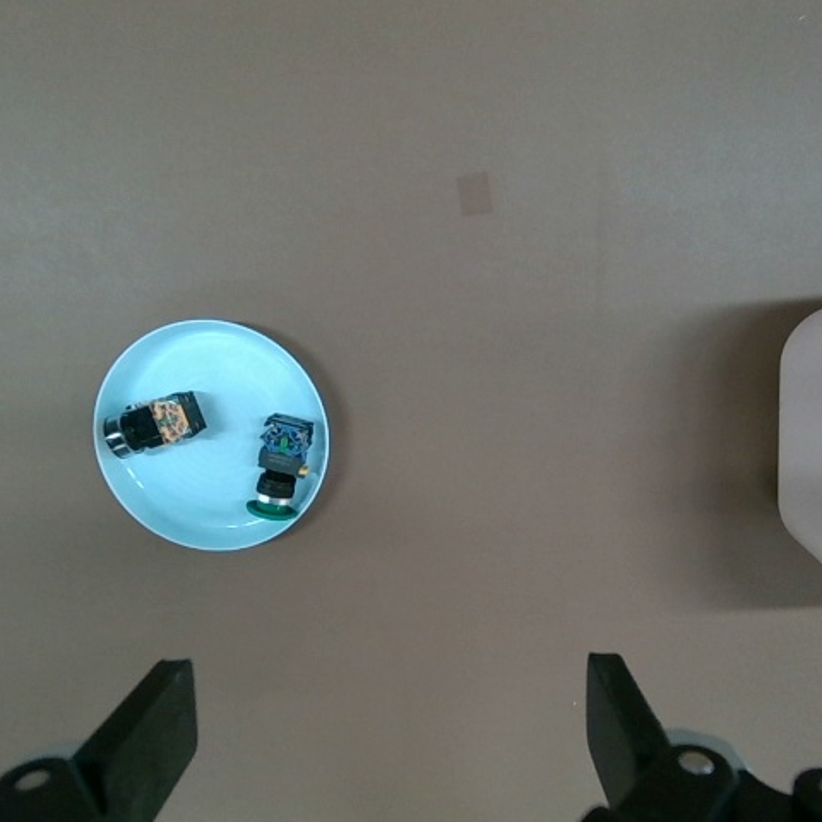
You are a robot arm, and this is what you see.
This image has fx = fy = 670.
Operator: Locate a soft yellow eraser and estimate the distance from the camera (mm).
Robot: Not visible.
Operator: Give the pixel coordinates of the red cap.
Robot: Can't see any red cap.
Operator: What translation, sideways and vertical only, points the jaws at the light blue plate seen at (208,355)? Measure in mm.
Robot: left by 170; up by 80
